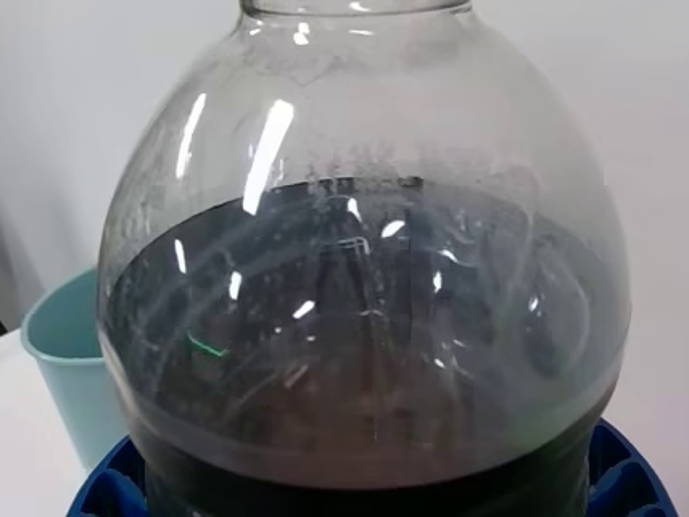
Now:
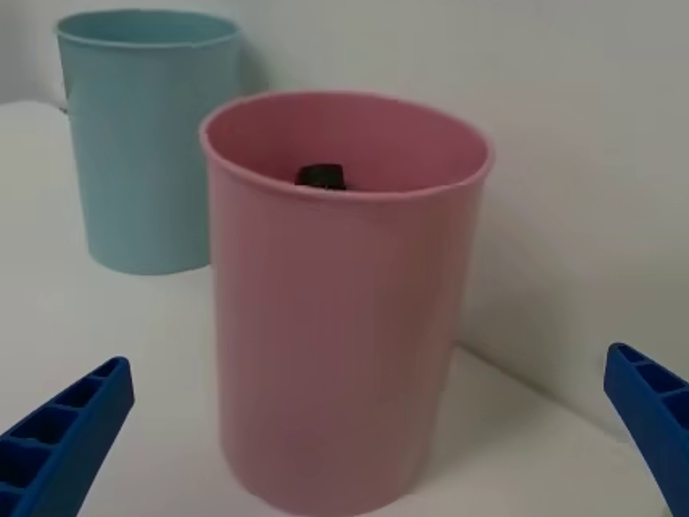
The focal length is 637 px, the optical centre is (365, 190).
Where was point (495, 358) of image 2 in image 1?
out of view
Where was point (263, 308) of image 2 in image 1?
out of view
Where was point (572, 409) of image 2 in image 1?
out of view
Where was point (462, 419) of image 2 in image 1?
out of view
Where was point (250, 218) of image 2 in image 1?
out of view
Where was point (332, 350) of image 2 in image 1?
out of view
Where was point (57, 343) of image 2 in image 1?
out of view
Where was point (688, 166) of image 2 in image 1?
out of view
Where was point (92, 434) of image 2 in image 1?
on the gripper
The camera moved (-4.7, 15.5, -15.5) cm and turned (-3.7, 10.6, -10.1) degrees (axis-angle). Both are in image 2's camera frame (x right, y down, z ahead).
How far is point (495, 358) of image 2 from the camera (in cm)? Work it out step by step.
Same point in image 1: out of view, so can't triangulate
Depth by eye ~ 53.0 cm
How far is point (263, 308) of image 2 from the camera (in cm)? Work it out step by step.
Same point in image 1: out of view, so can't triangulate
Depth by eye ~ 33.3 cm
